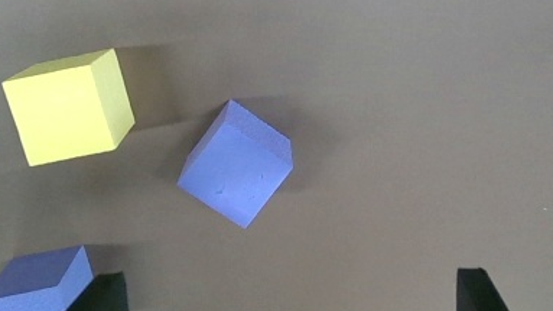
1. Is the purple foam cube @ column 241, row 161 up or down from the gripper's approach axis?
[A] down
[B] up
A
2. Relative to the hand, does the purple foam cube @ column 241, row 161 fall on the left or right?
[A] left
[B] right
A
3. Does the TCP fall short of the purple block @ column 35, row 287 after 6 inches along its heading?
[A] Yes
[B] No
A
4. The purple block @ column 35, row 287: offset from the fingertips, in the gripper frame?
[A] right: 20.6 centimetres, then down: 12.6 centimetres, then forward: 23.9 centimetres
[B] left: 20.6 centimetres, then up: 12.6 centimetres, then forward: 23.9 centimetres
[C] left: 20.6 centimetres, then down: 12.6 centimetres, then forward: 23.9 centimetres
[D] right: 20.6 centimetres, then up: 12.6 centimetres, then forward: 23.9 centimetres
C
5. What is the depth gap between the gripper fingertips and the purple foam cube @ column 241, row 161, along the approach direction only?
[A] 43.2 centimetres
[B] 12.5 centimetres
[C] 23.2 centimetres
C
